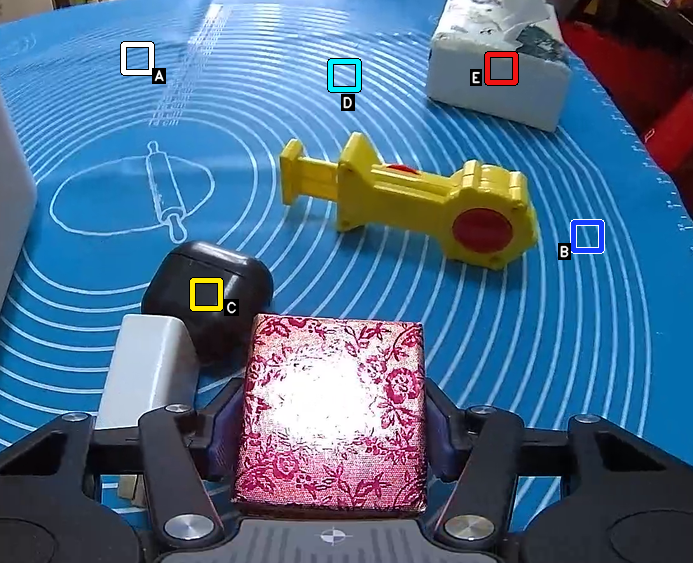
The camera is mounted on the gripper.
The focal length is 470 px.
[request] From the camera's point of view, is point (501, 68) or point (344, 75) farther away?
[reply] Point (344, 75)
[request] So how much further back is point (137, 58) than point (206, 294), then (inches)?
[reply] About 6.3 inches
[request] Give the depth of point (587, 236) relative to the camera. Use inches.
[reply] About 8.9 inches
